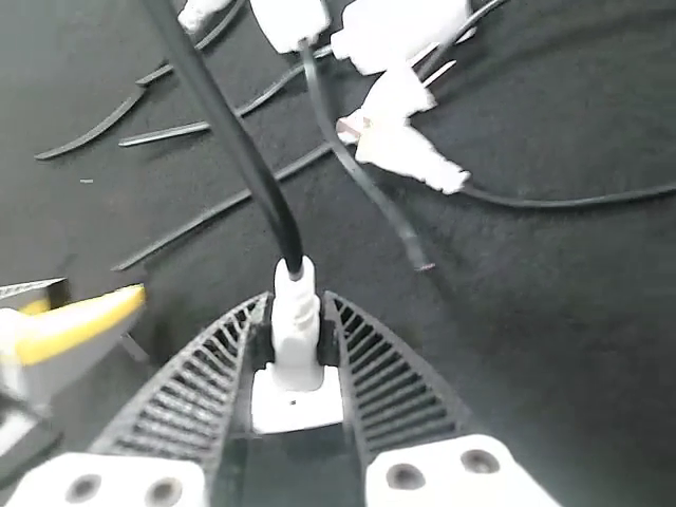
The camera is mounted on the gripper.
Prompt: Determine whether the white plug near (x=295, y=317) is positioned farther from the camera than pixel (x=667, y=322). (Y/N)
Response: N

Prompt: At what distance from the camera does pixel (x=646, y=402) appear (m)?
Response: 0.135 m

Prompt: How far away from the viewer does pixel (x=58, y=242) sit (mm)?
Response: 291 mm

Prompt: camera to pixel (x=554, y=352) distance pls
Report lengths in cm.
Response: 15.0 cm

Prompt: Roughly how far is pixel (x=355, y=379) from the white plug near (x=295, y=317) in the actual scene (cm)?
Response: 2.5 cm

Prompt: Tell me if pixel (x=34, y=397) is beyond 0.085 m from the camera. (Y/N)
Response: Y

